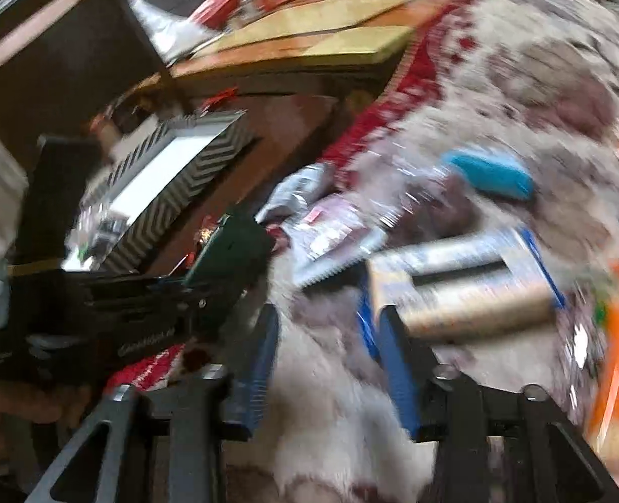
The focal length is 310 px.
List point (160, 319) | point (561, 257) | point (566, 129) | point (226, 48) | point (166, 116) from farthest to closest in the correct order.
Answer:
point (166, 116) → point (226, 48) → point (566, 129) → point (561, 257) → point (160, 319)

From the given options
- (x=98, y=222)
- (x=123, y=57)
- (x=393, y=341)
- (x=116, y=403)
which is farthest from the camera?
(x=123, y=57)

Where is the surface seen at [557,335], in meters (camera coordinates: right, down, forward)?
(0.149, 0.053, 0.140)

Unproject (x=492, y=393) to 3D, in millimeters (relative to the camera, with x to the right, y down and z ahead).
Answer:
(51, 41, 71)

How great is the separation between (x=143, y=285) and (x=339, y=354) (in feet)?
0.45

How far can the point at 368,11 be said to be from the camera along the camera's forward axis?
2.099 feet

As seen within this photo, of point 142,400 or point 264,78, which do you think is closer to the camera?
point 142,400

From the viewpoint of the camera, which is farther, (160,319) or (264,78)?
(264,78)

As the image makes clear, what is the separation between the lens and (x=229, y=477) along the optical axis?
0.15 metres

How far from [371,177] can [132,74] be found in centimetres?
53.7

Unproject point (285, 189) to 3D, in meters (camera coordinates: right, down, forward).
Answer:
(-0.022, -0.056, 0.277)

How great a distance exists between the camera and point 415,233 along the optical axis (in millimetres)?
201

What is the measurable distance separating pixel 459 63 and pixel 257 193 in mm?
302

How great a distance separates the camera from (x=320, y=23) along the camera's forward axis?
0.67m

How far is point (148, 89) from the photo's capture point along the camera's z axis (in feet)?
3.81

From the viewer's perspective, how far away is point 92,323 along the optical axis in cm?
10.7

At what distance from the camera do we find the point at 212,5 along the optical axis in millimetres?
1210

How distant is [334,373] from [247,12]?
1.70m

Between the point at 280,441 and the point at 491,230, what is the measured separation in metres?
0.20

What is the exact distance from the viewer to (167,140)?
473 mm

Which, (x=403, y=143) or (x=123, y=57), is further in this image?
(x=123, y=57)

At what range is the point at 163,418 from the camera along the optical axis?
68 mm

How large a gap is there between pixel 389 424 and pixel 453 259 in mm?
102
